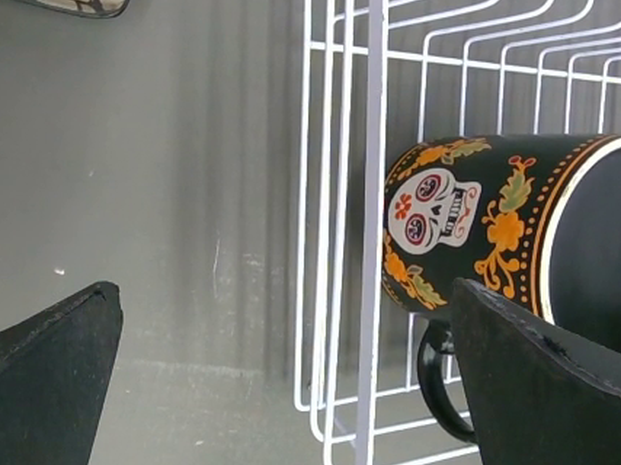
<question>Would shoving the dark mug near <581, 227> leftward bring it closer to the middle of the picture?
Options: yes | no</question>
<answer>yes</answer>
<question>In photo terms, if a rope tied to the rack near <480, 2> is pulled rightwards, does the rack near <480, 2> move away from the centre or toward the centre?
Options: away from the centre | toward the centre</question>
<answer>away from the centre</answer>
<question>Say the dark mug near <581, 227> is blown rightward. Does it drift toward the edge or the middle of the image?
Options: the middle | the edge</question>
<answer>the edge</answer>
